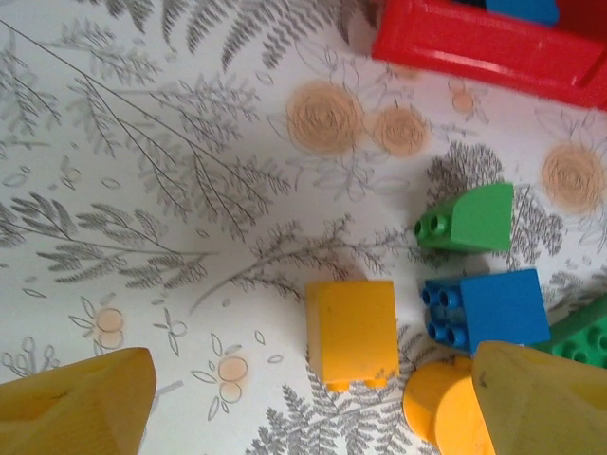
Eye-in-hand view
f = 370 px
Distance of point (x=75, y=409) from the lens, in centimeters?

Roughly 6.6 centimeters.

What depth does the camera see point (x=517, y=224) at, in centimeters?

The depth is 20.0 centimeters.

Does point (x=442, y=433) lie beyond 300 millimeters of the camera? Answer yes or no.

no

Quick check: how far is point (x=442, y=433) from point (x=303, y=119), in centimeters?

approx 15.5 centimeters

